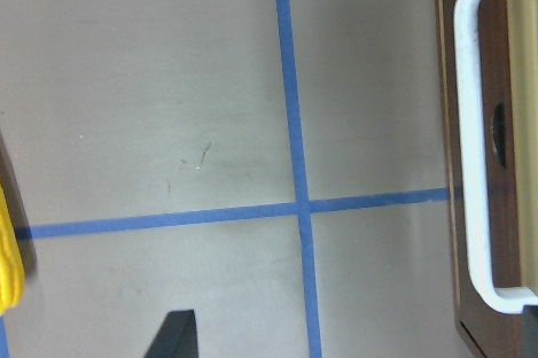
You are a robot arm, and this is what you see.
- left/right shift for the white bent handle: right by 84 mm
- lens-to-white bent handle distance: 266 mm
